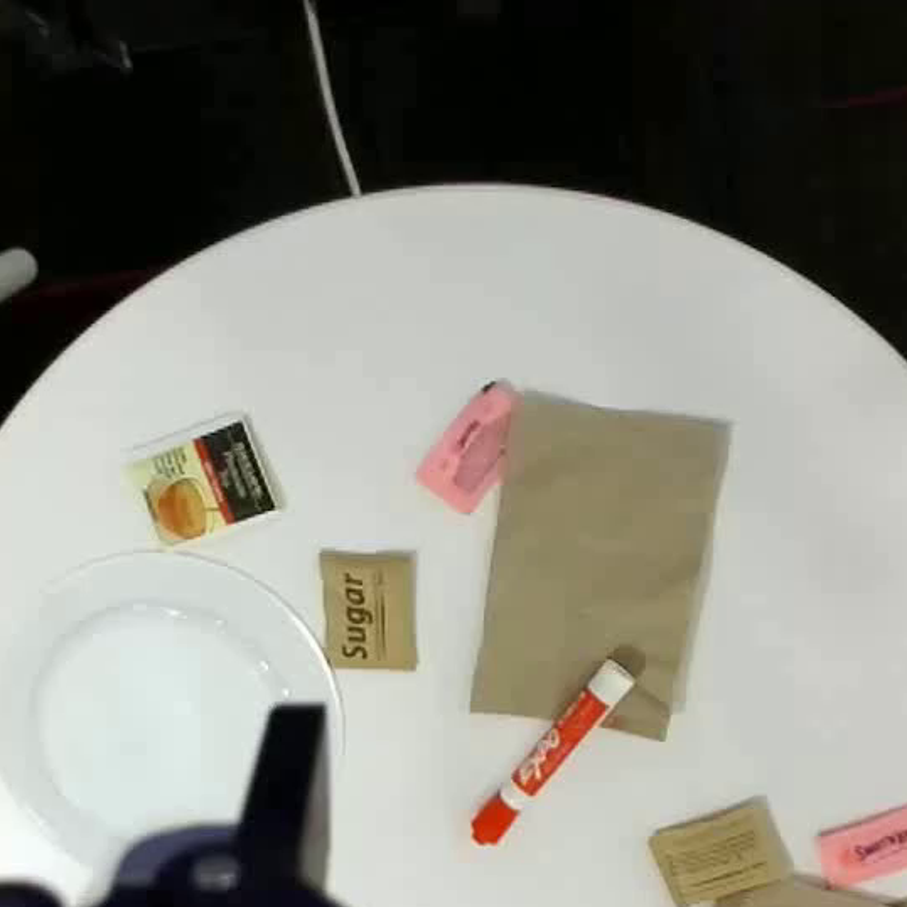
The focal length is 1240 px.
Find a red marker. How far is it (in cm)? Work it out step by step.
Pixel: (552, 751)
Edge pixels: (474, 842), (626, 666)
Size in the image = sqrt((626 - 474)^2 + (842 - 666)^2) = 233 px
Actual size ≈ 12.7 cm
Depth = focal length * actual size / size in the image = 1240 * 12.7 / 233 = 67.6 cm
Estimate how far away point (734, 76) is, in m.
1.237
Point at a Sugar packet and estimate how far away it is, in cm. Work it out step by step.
Pixel: (370, 611)
Edge pixels: (366, 553), (370, 670)
Size in the image = sqrt((370 - 366)^2 + (670 - 553)^2) = 117 px
Actual size ≈ 6.1 cm
Depth = focal length * actual size / size in the image = 1240 * 6.1 / 117 = 64.6 cm
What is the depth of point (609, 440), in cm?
60.7
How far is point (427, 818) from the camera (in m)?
0.668
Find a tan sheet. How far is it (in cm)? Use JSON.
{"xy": [602, 540], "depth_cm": 62.1}
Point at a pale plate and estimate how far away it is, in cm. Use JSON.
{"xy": [147, 708], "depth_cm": 64.7}
